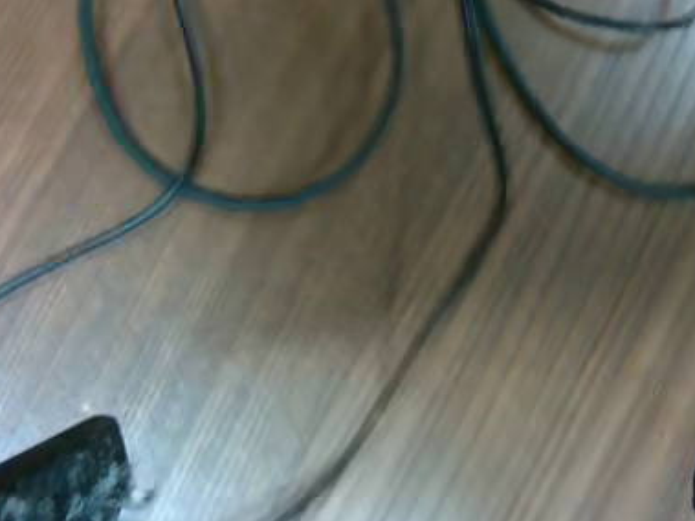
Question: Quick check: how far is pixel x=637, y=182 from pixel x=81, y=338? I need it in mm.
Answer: ~207 mm.

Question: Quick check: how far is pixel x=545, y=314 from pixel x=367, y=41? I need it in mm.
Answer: ~120 mm.

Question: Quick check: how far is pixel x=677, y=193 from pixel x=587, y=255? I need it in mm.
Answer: ~47 mm.

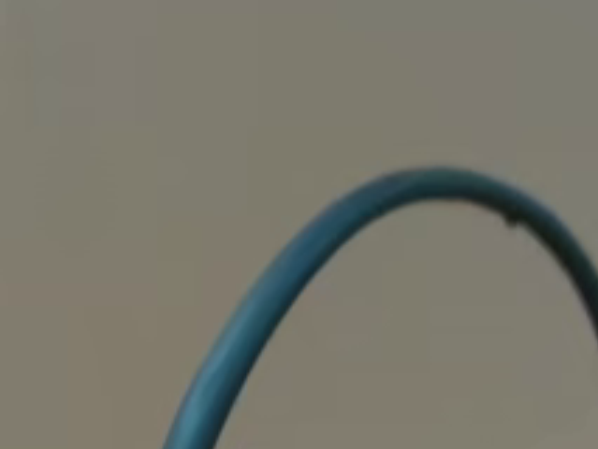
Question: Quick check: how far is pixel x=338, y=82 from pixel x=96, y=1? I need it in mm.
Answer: ~83 mm.

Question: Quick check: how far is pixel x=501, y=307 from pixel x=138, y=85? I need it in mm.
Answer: ~153 mm.

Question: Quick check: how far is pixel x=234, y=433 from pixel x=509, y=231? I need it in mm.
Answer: ~121 mm.

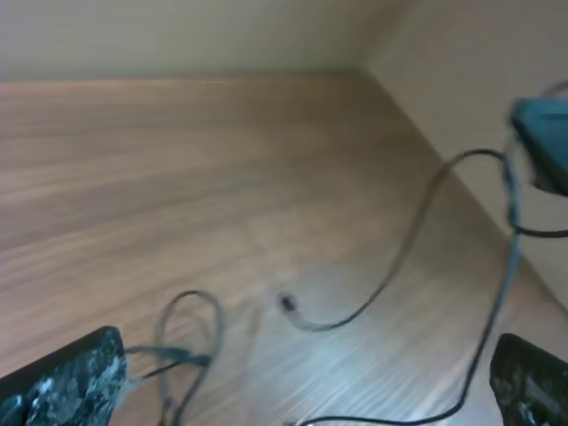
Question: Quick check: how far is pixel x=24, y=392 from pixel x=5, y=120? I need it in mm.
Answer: ~511 mm.

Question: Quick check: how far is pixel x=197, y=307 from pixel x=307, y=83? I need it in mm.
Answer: ~545 mm.

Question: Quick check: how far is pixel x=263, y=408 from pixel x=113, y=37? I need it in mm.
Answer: ~516 mm.

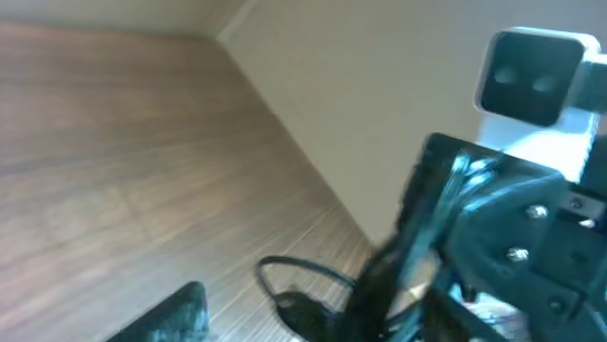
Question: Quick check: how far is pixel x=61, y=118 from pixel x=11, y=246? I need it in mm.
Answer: ~190 mm.

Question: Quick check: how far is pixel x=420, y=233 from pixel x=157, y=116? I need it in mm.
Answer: ~578 mm.

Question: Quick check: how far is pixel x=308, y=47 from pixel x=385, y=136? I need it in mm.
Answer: ~268 mm.

